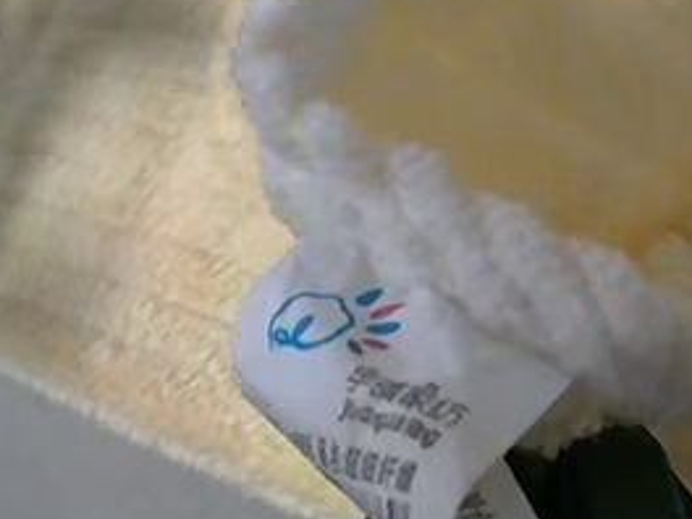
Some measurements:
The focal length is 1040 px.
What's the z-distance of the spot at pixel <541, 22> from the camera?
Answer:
about 9.9 cm
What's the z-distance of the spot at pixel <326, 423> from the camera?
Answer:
about 7.0 cm
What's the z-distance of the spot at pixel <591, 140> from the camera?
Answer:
about 9.9 cm
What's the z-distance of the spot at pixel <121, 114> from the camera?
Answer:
about 23.8 cm
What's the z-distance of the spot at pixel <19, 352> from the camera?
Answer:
about 23.0 cm
